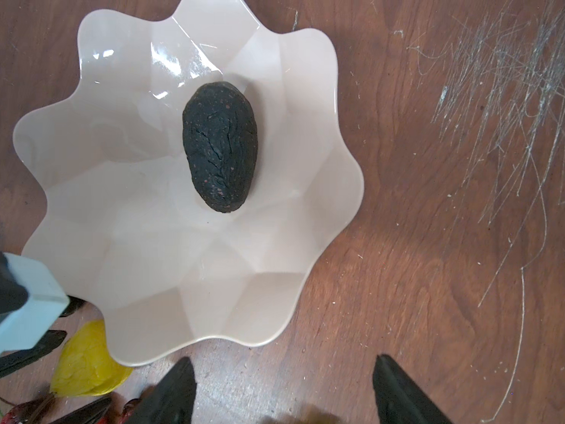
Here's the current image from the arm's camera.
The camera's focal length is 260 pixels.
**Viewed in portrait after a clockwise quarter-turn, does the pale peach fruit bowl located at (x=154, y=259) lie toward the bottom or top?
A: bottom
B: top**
B

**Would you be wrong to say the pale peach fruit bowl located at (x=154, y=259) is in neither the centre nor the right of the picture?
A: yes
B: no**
B

